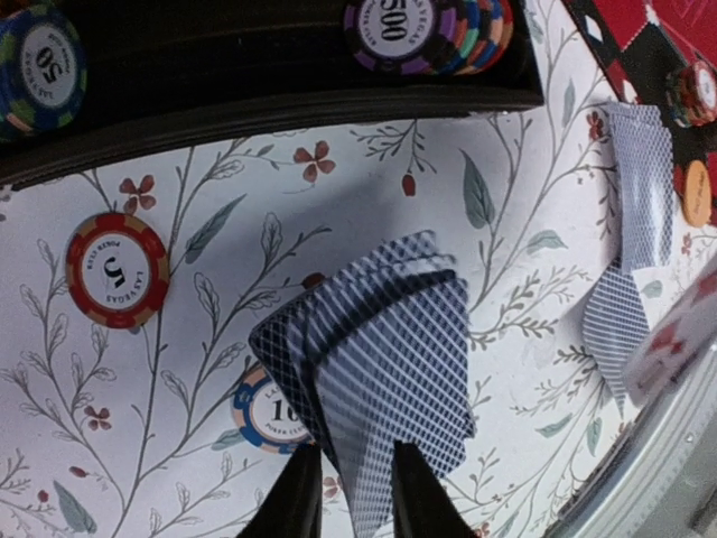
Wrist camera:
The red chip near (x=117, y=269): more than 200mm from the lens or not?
nope

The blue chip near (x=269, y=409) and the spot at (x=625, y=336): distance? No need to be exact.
202mm

